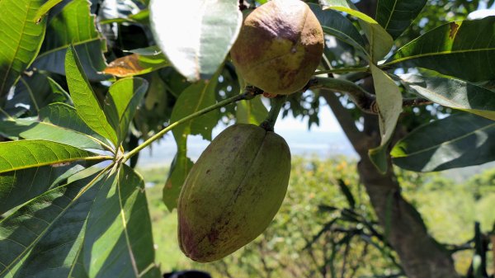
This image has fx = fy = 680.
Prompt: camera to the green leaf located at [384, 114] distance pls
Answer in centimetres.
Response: The photo places the green leaf located at [384, 114] at a depth of 61.2cm.

